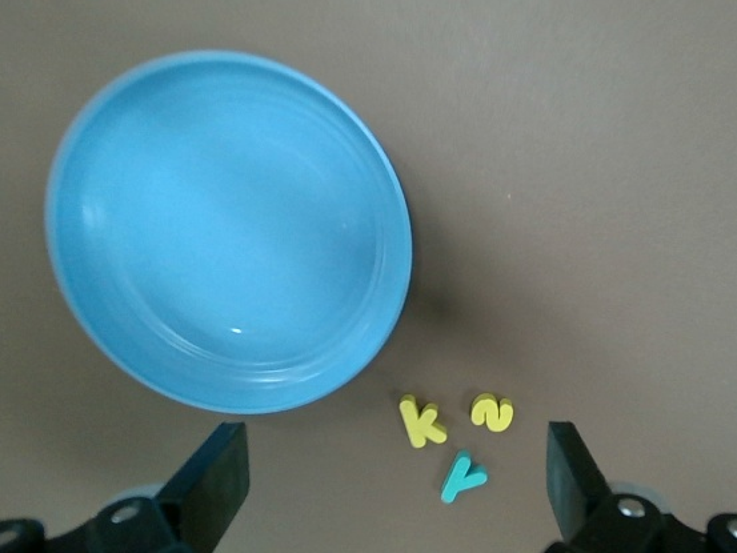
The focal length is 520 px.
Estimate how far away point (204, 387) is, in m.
0.300
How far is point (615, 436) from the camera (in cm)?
32.2
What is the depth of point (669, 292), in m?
0.302
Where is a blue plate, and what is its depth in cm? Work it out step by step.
Pixel: (227, 216)
Opposite edges: (94, 98), (363, 366)
Apparent size = sqrt((363 - 94)**2 + (366 - 98)**2) = 380 px
True size ~ 19.8 cm
Depth = focal length * true size / apparent size = 520 * 19.8 / 380 = 27.1 cm
